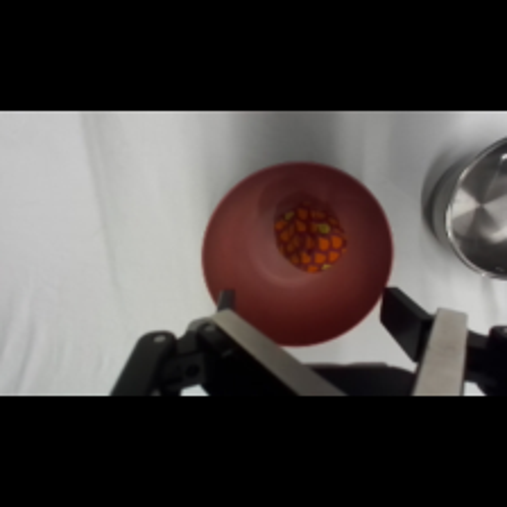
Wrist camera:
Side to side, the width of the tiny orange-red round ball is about 6.5 cm.
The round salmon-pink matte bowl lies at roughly 30.5 cm from the camera.
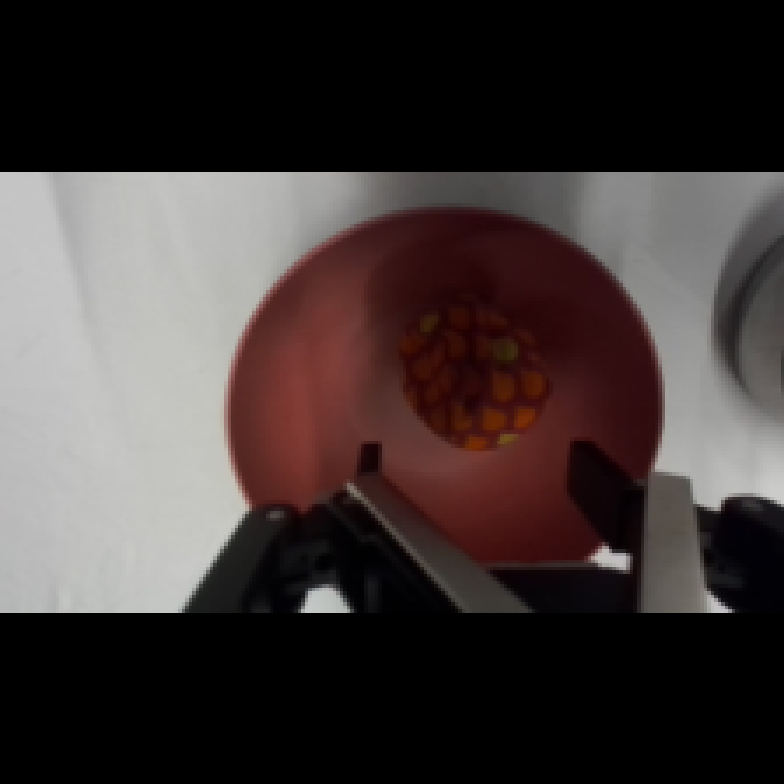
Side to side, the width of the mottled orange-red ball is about 7.3 cm.
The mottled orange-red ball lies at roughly 20.5 cm from the camera.
